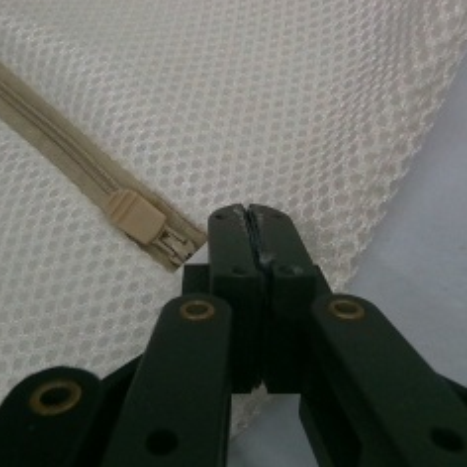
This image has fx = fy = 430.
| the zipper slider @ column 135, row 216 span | 2 centimetres. |
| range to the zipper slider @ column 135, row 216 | 10 centimetres. |
